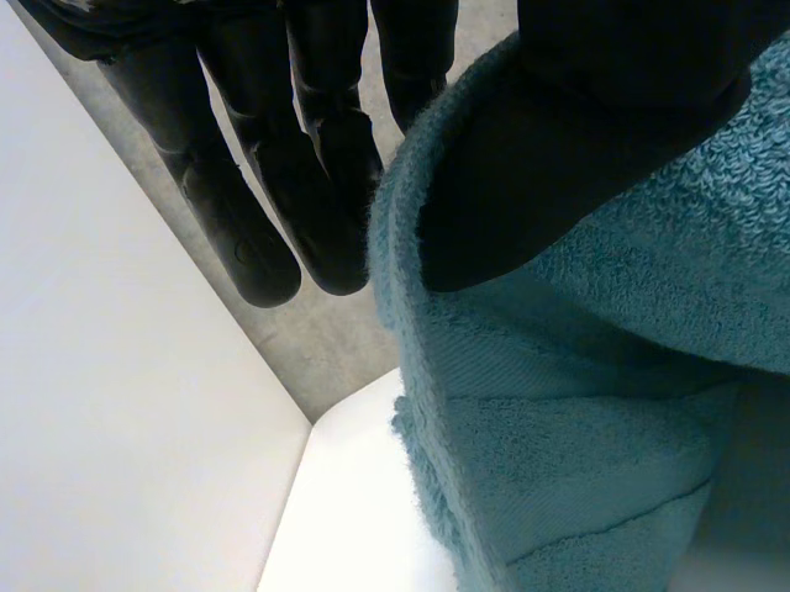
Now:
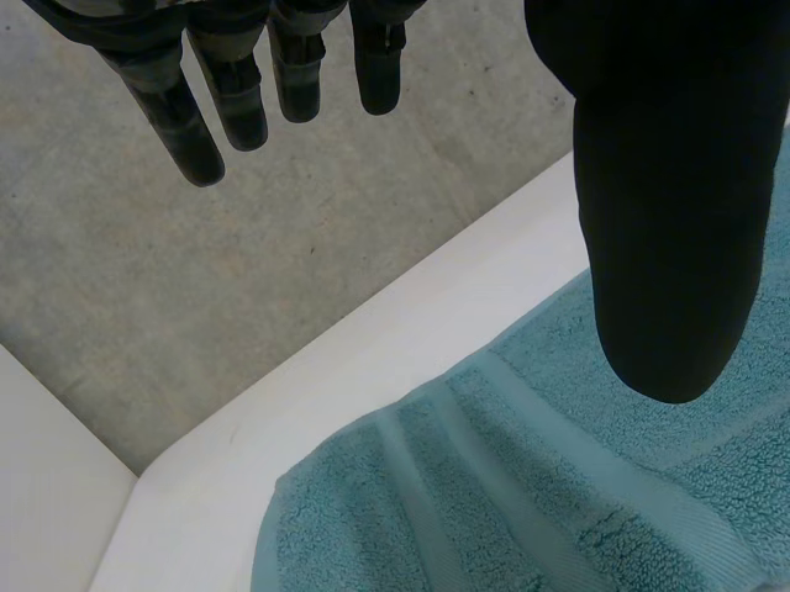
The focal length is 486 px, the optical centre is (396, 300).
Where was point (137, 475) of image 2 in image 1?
[312, 423]
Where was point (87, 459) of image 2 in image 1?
[277, 402]
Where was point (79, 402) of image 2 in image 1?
[271, 354]
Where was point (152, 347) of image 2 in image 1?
[332, 312]
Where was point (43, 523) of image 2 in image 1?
[253, 448]
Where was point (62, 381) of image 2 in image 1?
[259, 334]
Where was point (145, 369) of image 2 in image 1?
[324, 331]
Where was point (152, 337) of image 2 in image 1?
[333, 304]
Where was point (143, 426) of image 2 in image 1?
[319, 381]
